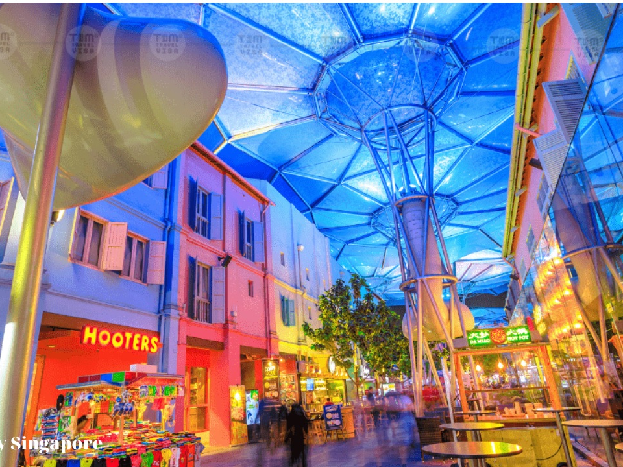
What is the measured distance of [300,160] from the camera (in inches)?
775

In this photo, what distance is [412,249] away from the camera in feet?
46.3

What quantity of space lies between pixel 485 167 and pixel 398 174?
163 inches

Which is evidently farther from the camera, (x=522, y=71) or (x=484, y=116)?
(x=484, y=116)

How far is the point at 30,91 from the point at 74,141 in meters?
0.46

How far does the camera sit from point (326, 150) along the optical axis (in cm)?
1883

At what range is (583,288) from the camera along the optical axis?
6002 mm

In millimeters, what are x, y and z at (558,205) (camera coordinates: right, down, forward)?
(3728, -428, 6544)

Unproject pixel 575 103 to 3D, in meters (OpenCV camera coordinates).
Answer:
(4.26, -2.11, 7.01)

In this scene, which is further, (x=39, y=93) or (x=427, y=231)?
(x=427, y=231)

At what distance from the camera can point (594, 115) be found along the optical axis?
4.38 meters

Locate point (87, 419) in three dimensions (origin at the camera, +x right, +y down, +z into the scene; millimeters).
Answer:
(-3202, 2667, 5790)

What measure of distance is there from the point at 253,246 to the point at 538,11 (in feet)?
44.7

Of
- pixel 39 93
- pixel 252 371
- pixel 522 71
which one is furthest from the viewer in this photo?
pixel 252 371

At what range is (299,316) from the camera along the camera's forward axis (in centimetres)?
2223

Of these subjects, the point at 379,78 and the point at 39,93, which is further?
the point at 379,78

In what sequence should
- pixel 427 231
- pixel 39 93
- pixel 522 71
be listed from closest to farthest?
pixel 39 93 → pixel 522 71 → pixel 427 231

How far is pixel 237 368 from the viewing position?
14988mm

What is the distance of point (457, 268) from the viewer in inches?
1471

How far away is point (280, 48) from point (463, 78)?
6.31 metres

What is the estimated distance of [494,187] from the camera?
23.2m

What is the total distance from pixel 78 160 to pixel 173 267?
9.95 meters

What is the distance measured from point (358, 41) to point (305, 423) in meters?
10.5
